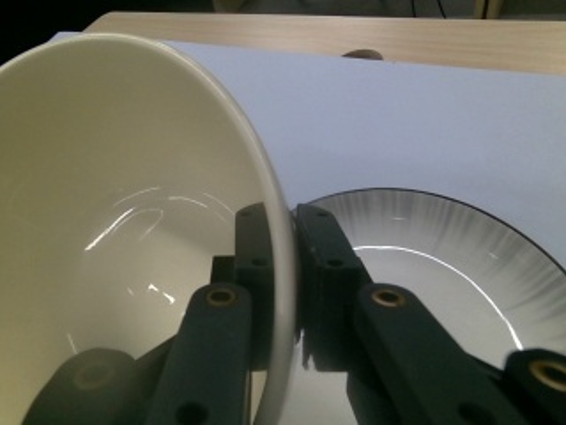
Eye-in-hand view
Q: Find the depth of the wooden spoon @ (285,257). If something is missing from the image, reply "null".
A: null
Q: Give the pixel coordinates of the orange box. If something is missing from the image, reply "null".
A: null
Q: Determine whether the plate @ (473,266) is positioned at a distance of less than 3.9 inches from the camera. If something is missing from the image, reply "null".
A: No.
Q: Checking: how far is the spot at (398,183) from my camera right now?
A: Roughly 10.8 inches.
Q: What depth does the camera see the spot at (501,298) at?
A: Roughly 8.1 inches.
